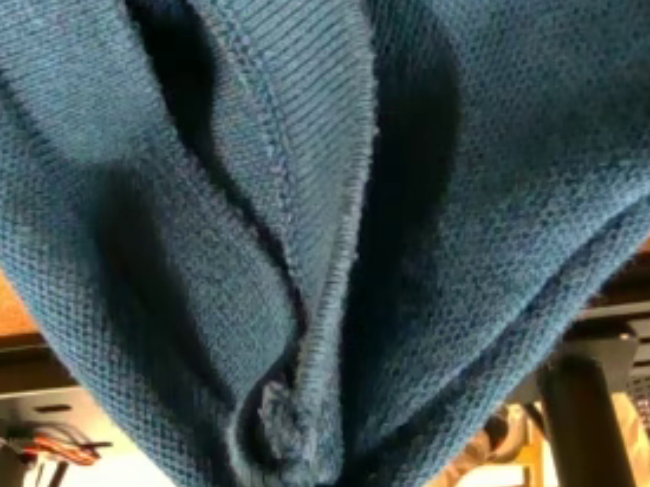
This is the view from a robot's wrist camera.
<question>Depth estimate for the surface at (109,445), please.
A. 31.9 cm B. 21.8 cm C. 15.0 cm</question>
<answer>A</answer>
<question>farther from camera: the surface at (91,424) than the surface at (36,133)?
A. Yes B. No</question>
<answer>A</answer>
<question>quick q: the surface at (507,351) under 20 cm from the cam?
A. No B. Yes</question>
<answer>B</answer>
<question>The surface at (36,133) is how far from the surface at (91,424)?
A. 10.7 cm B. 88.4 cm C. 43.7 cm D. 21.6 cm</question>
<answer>D</answer>
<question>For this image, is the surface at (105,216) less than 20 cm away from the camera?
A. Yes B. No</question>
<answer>A</answer>
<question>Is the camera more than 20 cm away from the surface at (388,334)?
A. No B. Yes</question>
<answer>A</answer>
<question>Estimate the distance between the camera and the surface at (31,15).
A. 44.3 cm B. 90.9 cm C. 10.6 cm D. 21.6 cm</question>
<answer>C</answer>
